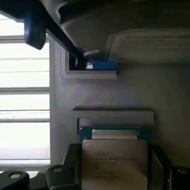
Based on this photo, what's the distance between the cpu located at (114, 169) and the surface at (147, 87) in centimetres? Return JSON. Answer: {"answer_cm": 6.6}
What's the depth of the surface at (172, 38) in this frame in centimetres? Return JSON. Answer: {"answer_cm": 6.6}
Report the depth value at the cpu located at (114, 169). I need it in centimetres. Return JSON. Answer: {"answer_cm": 14.3}
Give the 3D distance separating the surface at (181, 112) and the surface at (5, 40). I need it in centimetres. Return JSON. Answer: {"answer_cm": 14.5}
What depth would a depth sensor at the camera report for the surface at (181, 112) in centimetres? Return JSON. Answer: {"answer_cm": 17.8}
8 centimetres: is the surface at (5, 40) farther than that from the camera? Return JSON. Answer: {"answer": true}
